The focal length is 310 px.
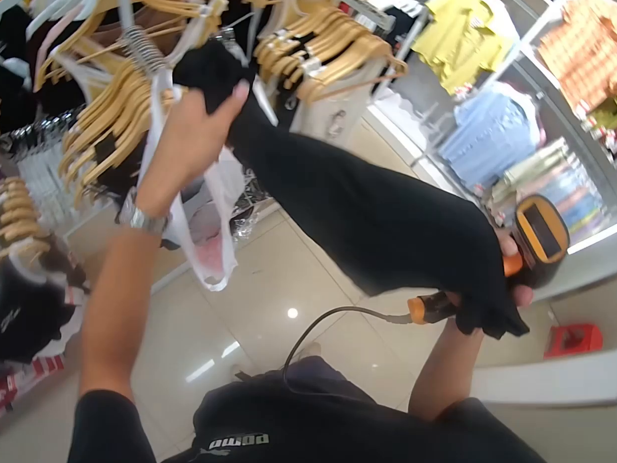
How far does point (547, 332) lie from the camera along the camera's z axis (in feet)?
5.067

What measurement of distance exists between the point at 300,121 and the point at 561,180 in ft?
4.267

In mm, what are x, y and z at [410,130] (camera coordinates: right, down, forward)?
(642, -643, 1789)

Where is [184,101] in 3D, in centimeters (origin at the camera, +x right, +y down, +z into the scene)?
(-11.8, -12.4, 25.5)

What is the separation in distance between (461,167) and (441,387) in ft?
5.166

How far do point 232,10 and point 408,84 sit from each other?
149.7 centimetres

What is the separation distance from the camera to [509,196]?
1373 millimetres

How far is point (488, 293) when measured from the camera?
214 mm

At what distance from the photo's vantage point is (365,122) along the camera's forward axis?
191.6cm

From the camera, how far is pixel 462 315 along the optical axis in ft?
0.710

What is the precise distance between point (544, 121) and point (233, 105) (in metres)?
1.630

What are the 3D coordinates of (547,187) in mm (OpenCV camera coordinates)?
(1197, -241, 1180)

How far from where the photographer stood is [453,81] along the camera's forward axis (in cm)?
131.6

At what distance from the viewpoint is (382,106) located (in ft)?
6.018

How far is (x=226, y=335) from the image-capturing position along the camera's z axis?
4.290ft

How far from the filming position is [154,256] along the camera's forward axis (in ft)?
1.010
